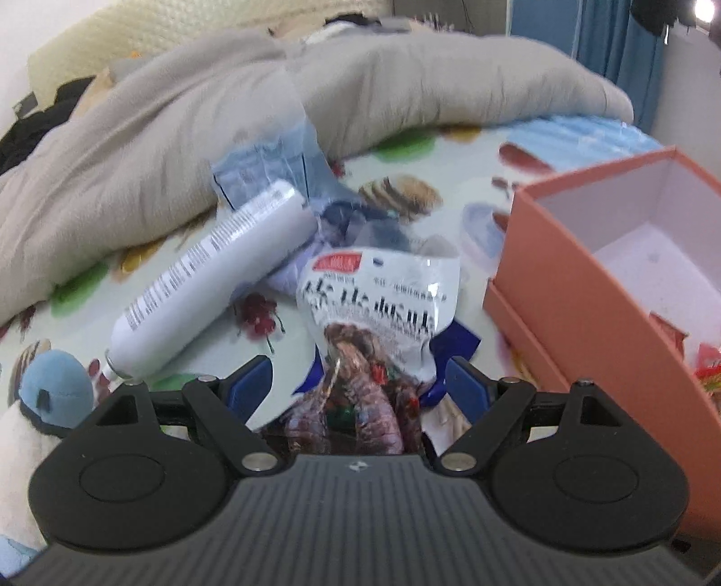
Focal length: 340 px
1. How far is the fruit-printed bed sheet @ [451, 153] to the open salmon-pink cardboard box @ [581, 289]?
Approx. 32.8cm
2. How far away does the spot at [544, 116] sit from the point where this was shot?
Approx. 50.2cm
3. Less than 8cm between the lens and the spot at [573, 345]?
No
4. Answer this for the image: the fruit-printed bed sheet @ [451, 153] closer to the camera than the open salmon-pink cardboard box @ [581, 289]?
No
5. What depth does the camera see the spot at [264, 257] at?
Approx. 25.0cm
